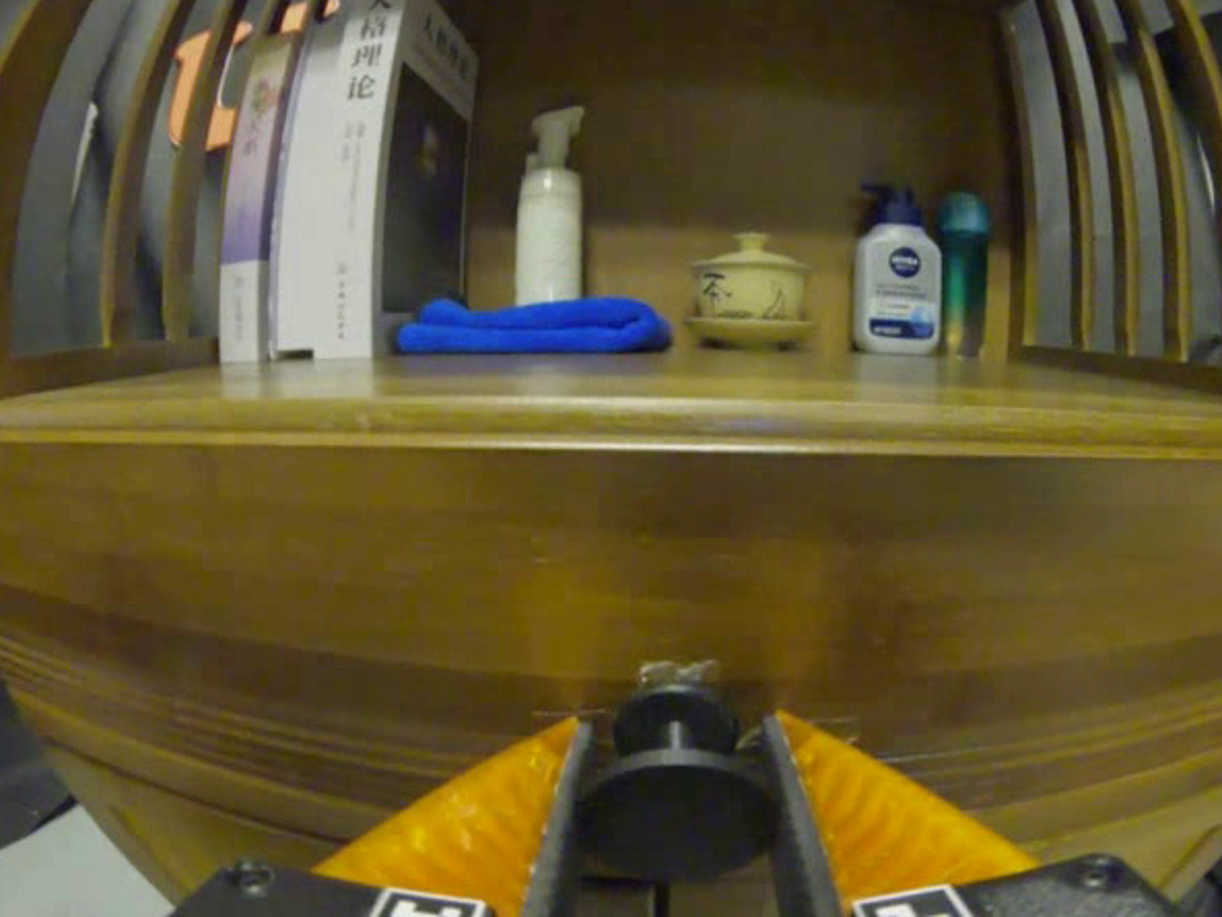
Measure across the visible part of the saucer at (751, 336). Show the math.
Physical span ≈ 6.8 cm
Edges: (697, 331), (806, 335)
Span in pixels = √((806 - 697)² + (335 - 331)²) = 109 px
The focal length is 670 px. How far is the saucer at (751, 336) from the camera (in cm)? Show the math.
Depth = focal length × physical span / span in pixels = 670 × 6.8 / 109 = 41.8 cm
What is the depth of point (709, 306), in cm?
40.8
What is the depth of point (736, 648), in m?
0.133
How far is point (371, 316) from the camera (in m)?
0.311
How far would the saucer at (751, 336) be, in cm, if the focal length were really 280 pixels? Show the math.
Depth = focal length × physical span / span in pixels = 280 × 6.8 / 109 = 17.5 cm
